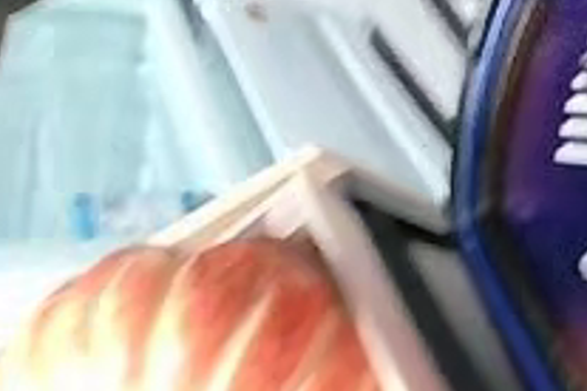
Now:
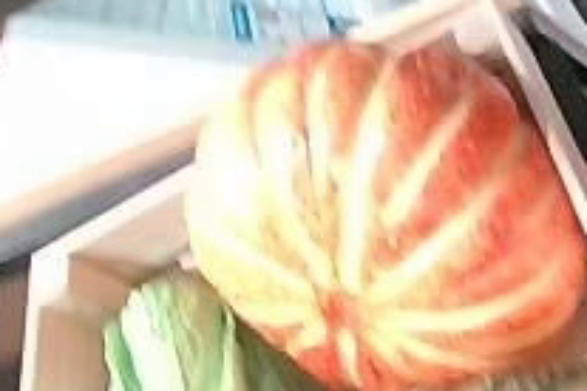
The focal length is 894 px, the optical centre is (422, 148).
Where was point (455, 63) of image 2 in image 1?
[254, 257]
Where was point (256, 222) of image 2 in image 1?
out of view
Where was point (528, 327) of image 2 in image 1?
out of view
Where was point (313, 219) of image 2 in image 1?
out of view
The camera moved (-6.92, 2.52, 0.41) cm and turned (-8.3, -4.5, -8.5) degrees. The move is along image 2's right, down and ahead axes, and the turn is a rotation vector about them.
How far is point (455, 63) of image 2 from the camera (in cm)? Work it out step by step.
Match in image 1: (254, 257)
Lens distortion: small
With the camera's turn undone = (254, 257) rotated by (8.3, 4.5, 8.5) degrees = (322, 106)
Disparity in x = 322 - 455 = -133 px
Pixels from centre = 322 - 422 = -100 px
Depth = (focal length * move right - pixels from centre * move ahead) / disparity = (894 * (-6.92) - (-100) * 0.41) / (-133) = (-6186.48 - (-41)) / (-133) = -6145.48 / (-133) = 46.2 cm
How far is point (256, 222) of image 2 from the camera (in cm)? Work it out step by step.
Match in image 1: out of view, so can't triangulate
Depth ≈ 43.9 cm
